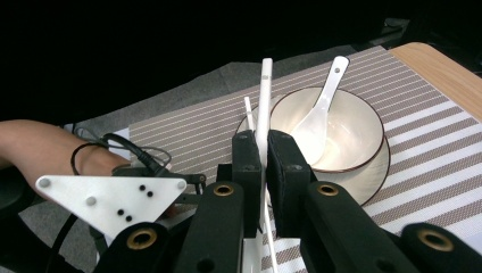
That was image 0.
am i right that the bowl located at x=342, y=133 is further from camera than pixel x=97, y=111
no
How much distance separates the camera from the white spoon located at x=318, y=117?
288 mm
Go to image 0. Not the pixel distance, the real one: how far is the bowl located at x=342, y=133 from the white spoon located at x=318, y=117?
35 mm
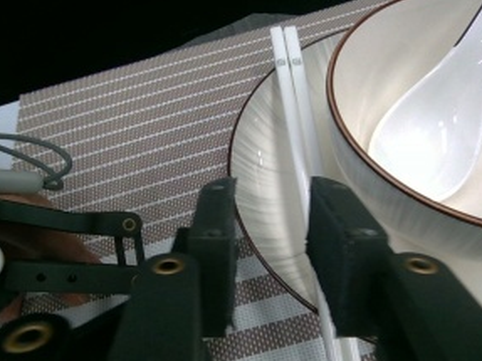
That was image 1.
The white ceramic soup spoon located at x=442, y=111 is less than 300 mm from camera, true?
yes
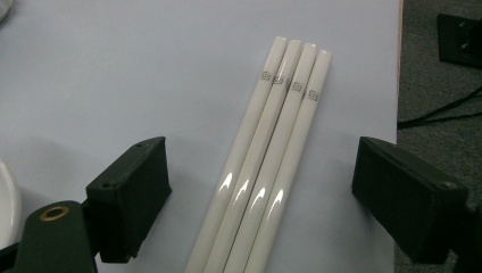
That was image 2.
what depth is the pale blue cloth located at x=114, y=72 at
132 mm
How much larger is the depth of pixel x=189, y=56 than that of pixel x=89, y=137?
23 mm
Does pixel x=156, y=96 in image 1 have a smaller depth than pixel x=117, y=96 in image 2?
no
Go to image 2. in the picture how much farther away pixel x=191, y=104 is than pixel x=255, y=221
30 mm
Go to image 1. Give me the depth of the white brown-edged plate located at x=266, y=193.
181 mm
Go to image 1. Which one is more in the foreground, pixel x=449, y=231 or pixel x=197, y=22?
pixel x=449, y=231
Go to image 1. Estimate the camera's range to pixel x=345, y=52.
146 mm
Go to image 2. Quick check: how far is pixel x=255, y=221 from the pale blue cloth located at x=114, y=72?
106 mm
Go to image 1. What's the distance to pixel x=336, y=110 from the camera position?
127 mm
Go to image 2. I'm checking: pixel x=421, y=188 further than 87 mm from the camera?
no
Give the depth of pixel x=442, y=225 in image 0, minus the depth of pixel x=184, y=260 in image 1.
180 mm
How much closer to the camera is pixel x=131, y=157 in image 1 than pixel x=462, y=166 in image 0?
49 mm
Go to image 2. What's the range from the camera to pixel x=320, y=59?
127 mm
